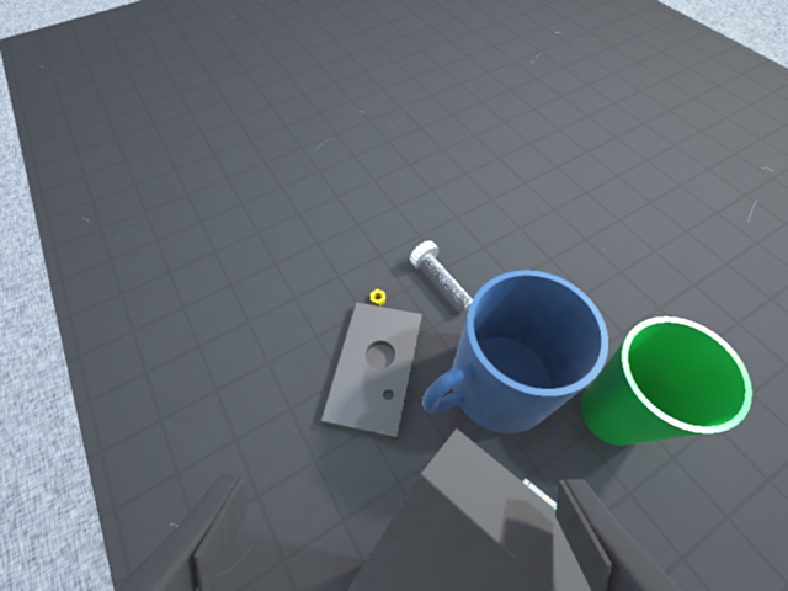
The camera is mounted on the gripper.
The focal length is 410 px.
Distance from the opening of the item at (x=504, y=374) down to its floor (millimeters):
100
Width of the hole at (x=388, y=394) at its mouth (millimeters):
9
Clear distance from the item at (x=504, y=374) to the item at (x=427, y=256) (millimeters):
24
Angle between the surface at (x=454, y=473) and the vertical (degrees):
66
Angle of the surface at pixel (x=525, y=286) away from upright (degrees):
0
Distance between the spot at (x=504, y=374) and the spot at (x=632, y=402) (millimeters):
110
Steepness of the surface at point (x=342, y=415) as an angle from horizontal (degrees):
0
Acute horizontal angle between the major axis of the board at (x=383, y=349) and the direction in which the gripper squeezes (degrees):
79
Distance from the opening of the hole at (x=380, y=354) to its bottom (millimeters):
9
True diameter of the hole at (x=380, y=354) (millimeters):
26
